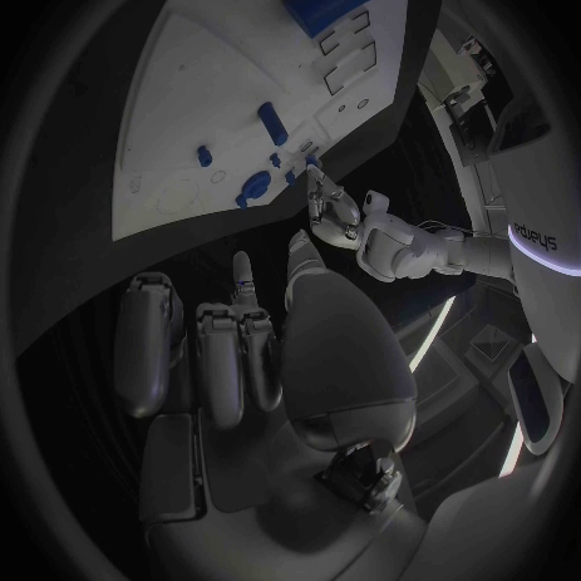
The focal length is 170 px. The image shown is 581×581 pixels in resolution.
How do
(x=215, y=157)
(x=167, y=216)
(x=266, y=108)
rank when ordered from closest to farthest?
(x=266, y=108) < (x=215, y=157) < (x=167, y=216)

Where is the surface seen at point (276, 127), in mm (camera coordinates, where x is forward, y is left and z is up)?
(134, 12, 127)

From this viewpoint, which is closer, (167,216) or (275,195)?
(167,216)

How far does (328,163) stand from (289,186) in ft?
0.429

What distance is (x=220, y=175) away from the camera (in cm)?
21.1

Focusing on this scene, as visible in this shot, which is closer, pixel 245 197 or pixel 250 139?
pixel 250 139

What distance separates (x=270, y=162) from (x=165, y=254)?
26.7 cm

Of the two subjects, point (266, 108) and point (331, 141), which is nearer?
point (266, 108)

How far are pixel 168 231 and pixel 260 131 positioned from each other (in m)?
0.210

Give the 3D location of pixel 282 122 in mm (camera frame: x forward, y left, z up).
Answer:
(186, 9, 184)

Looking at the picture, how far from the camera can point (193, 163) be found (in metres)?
0.142

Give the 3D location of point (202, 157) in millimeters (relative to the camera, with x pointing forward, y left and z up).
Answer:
(131, 85, 104)

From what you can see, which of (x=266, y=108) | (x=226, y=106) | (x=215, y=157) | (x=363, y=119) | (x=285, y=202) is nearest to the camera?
(x=226, y=106)

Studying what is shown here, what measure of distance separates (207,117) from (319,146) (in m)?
0.260

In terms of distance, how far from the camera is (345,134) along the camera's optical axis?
0.306m

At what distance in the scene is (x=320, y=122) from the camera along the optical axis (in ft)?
0.702

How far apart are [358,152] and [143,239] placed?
619mm

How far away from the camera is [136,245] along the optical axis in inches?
7.76

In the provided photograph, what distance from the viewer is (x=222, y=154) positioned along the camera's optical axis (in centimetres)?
16.4

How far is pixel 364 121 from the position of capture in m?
0.276

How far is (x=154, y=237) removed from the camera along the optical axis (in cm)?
22.7

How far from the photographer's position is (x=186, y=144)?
0.114 metres

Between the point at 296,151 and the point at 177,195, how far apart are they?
20.9 cm
